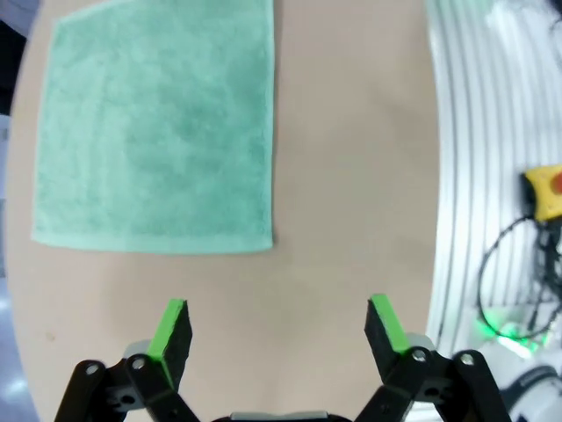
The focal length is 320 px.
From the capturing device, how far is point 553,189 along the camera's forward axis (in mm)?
350

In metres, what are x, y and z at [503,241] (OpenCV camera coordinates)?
(0.359, 0.039, 0.421)

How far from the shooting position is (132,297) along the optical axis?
0.34m

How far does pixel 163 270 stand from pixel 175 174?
0.10 metres

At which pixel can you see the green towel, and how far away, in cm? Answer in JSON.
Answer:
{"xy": [159, 123], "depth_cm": 32.7}

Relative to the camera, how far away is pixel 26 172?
1.153 feet

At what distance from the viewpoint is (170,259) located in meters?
0.33

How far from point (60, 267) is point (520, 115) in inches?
29.14

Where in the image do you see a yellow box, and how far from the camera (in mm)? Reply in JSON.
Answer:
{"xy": [546, 188], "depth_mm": 355}

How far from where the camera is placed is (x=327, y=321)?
317 millimetres

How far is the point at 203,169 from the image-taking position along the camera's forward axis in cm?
32.3

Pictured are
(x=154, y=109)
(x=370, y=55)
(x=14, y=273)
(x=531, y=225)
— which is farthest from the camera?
(x=531, y=225)

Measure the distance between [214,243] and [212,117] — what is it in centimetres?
13.2

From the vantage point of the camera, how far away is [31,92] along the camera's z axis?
34.9cm

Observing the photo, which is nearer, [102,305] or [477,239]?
[102,305]

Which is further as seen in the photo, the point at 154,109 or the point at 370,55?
the point at 154,109

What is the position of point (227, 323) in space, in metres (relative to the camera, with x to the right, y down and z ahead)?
(-0.055, 0.115, 0.327)

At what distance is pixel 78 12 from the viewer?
338mm

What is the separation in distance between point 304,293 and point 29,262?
388mm
